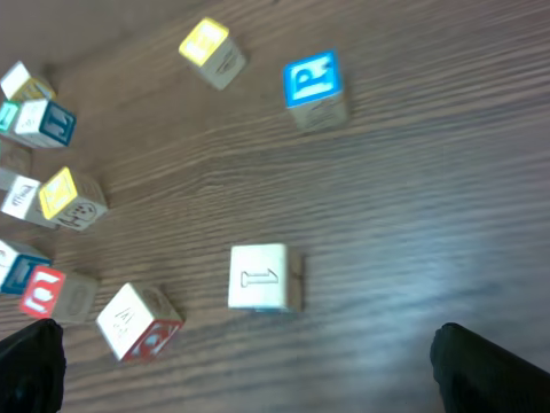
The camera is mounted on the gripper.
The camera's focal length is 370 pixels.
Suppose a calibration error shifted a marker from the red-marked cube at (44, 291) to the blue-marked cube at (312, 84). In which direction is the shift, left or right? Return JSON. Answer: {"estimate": "right"}
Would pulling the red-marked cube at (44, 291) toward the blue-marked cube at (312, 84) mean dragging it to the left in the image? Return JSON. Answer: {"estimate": "no"}
